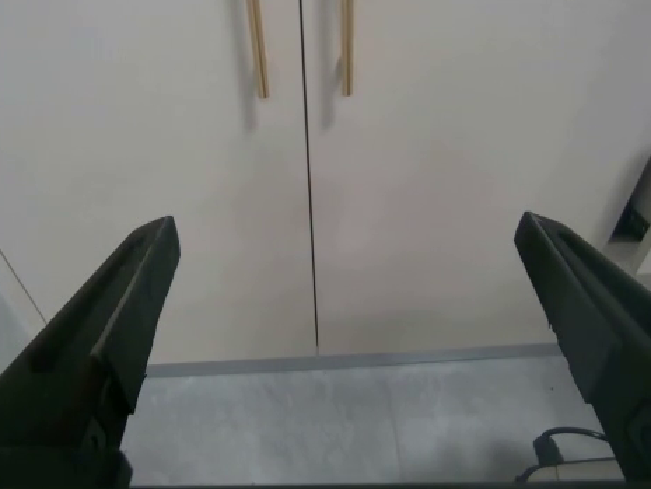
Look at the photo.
What's the camera's distance to point [332, 313]?
A) 12.5 inches
B) 58.9 inches
C) 5.8 inches
D) 27.2 inches
=> D)
How far does the camera sit from point [437, 257]?
A) 92.0 inches
B) 24.8 inches
C) 47.7 inches
=> B)
What depth does the camera see point [518, 311] at?
A) 58.3 inches
B) 28.4 inches
C) 40.7 inches
=> B)
Estimate how far from the lens point [531, 332] is.
A) 29.9 inches
B) 43.3 inches
=> A)
Along the viewing direction, how far away is point [212, 293]?
A) 87.8 inches
B) 57.8 inches
C) 38.0 inches
D) 25.0 inches
=> D)
